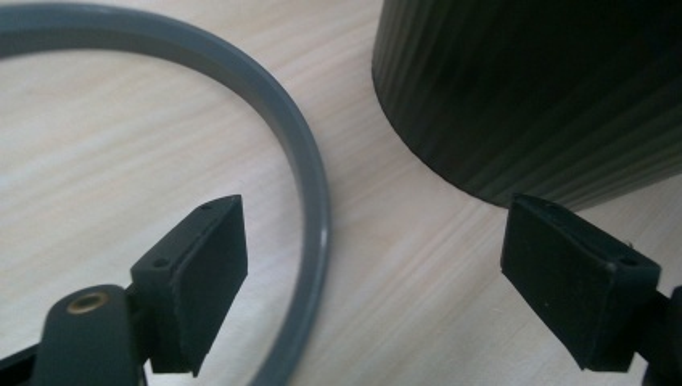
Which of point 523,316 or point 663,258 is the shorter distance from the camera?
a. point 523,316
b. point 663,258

a

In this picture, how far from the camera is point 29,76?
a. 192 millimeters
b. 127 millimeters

a

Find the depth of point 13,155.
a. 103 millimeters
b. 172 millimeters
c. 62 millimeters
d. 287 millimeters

b

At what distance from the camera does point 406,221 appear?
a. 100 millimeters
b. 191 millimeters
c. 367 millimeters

b

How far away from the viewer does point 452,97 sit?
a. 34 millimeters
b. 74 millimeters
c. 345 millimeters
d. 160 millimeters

d

